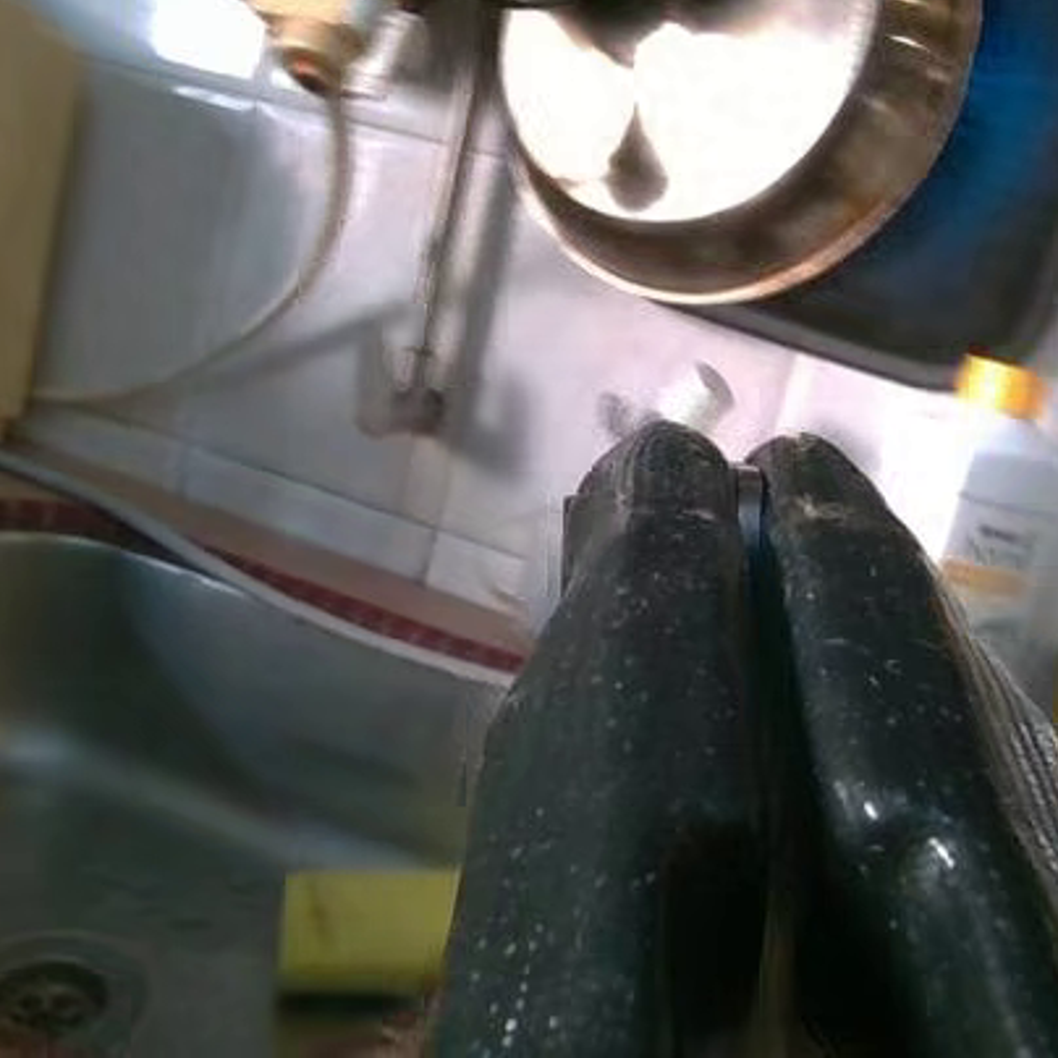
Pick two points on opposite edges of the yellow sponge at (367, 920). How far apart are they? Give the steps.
True size ≈ 6.5 cm
Edge pixels: (367, 870), (367, 993)
Size in the image = 993 - 870 = 123 px
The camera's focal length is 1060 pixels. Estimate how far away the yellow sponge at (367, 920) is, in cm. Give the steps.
Depth = focal length × true size / size in the image = 1060 × 6.5 / 123 = 56.0 cm
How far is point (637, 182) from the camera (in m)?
0.56
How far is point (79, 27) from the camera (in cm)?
72.2
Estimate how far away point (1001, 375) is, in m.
0.52
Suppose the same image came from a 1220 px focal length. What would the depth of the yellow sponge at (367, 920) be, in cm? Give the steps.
Depth = focal length × true size / size in the image = 1220 × 6.5 / 123 = 64.5 cm
